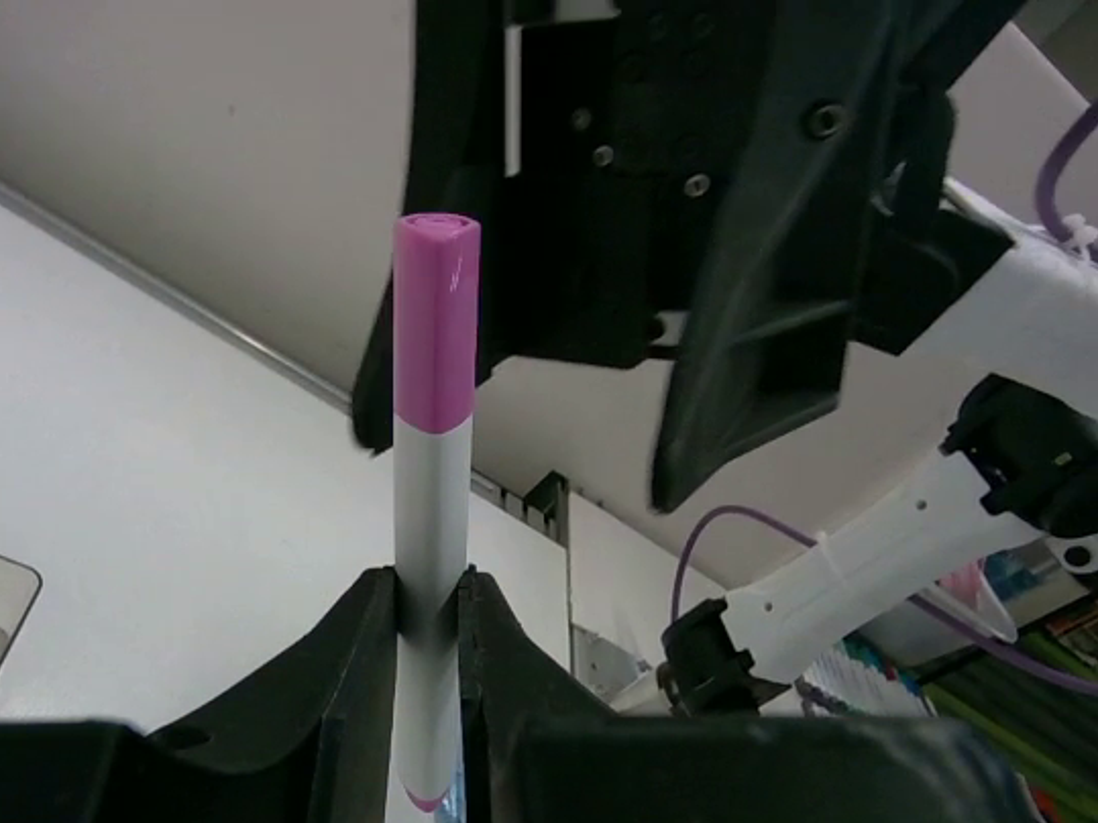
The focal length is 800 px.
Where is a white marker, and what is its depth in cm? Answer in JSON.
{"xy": [438, 245], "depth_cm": 11.0}
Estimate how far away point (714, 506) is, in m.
0.902
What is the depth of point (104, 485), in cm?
53.9
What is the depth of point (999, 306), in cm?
32.0
